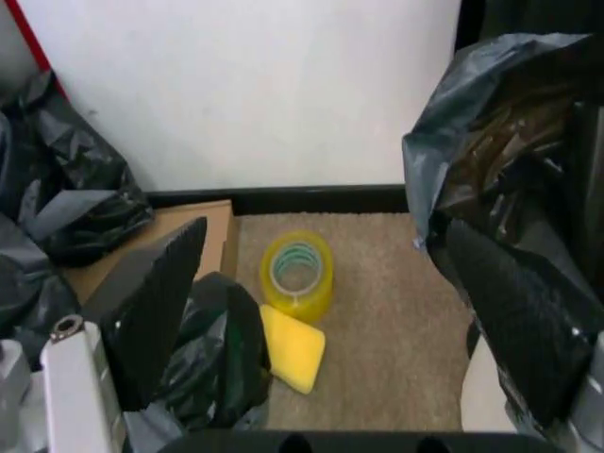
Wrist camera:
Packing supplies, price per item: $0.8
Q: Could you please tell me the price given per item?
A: $0.8
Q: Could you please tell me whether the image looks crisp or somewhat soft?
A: Somewhat soft and grainy
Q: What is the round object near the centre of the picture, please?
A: A roll of tape
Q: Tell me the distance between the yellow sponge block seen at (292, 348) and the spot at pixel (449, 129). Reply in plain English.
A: Best guess: 12.0in.
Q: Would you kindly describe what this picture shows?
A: A gripper's two dark fingers are open above a speckled brown surface with a roll of yellow tape and a yellow block, with black plastic bags on both sides and a white panel behind.
